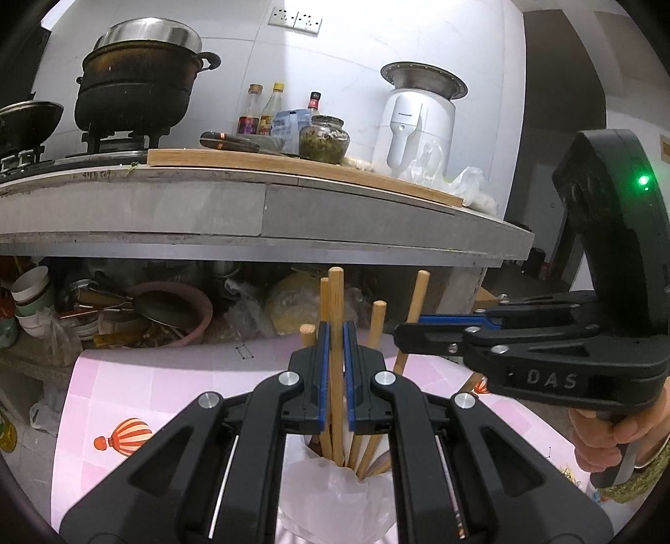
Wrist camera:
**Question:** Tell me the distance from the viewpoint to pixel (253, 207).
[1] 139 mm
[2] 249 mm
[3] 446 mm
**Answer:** [2] 249 mm

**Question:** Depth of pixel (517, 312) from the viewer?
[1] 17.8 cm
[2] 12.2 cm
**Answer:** [2] 12.2 cm

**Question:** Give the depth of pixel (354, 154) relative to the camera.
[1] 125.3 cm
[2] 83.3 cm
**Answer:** [2] 83.3 cm

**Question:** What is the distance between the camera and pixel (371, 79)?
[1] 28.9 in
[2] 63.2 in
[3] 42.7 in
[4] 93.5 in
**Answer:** [1] 28.9 in

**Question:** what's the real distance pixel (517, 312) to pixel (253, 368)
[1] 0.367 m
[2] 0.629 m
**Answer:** [1] 0.367 m

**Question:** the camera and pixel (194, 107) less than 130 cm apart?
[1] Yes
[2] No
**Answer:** [1] Yes

